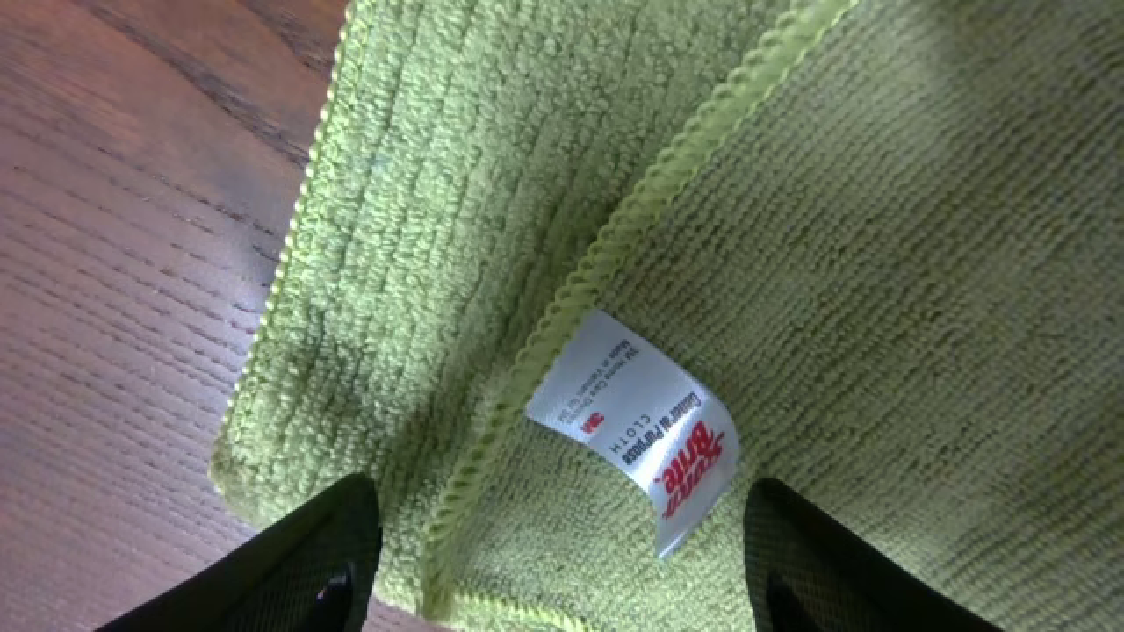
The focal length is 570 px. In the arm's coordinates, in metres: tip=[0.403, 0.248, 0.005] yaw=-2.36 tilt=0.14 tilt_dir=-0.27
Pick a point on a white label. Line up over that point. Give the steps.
White label: at (641, 430)
Going straight down, the gripper lands at: (558, 495)
Offset right in the picture ~ 0.013 m
Offset up in the picture ~ 0.018 m
Picture right, in the arm's axes = (cos(yaw), sin(yaw)) = (cos(-2.36), sin(-2.36)) = (-0.710, -0.704)
Picture up, in the arm's axes = (-sin(yaw), cos(yaw)) = (0.704, -0.710)
Move = offset right * picture right + offset up * picture up = 0.013 * (-0.710, -0.704) + 0.018 * (0.704, -0.710) = (0.003, -0.022) m
New position = tip + move = (0.403, 0.248) + (0.003, -0.022) = (0.406, 0.226) m
Distance to move = sqrt(0.003**2 + (-0.022)**2) = 0.022 m
Lined up already (within 0.02 m)? 0.022 >= 0.02, so no
